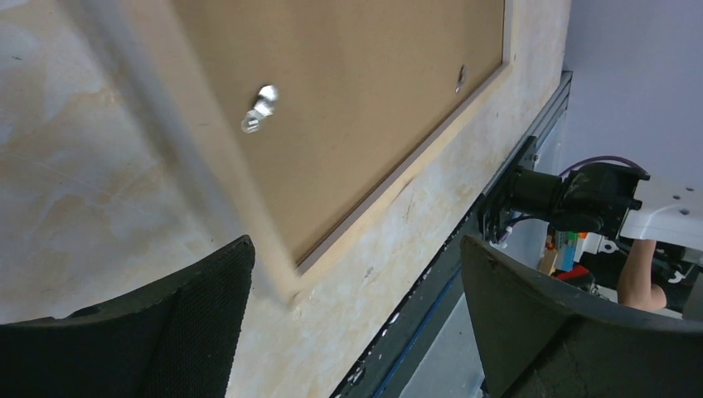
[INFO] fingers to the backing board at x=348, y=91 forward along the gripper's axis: 4.1 inches.
